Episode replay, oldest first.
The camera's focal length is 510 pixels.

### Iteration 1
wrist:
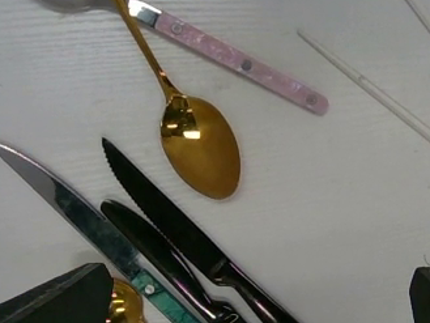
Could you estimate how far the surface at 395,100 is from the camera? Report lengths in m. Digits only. 0.332
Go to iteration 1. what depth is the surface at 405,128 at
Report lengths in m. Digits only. 0.334

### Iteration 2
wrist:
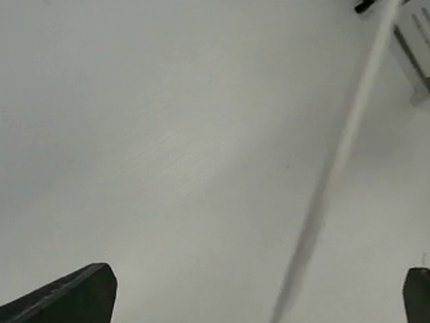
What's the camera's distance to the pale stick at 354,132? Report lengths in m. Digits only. 0.467
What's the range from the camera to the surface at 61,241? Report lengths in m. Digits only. 0.328
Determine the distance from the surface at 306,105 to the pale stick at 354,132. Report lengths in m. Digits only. 0.055
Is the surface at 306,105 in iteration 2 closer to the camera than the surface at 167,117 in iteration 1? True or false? False
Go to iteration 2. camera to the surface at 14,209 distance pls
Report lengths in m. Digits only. 0.321

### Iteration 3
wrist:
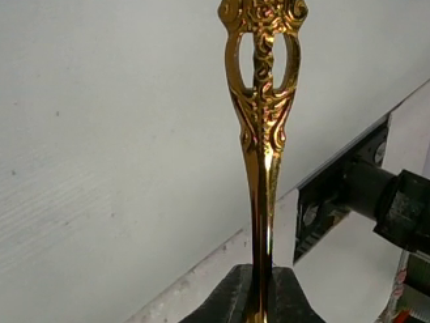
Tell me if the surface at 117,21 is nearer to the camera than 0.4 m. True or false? True
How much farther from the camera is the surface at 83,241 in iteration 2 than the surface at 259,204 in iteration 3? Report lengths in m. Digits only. 0.211

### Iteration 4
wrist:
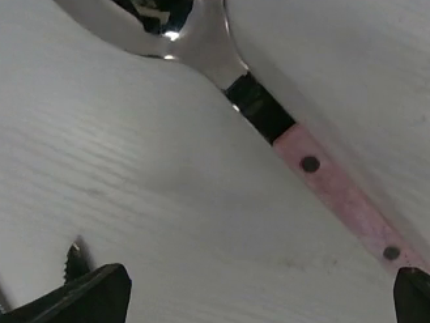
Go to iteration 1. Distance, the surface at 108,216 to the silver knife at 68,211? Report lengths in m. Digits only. 0.024
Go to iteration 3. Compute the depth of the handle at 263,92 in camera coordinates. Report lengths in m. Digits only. 0.119
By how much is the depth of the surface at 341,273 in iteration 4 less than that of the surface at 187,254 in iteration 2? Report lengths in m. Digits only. 0.177
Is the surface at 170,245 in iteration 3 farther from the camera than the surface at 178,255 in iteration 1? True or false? True
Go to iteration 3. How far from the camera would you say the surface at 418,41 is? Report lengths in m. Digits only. 0.651
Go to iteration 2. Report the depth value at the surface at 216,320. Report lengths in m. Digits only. 0.358
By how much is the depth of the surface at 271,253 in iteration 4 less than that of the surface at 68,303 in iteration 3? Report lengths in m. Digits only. 0.173
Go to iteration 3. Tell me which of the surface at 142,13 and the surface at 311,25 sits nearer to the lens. surface at 142,13
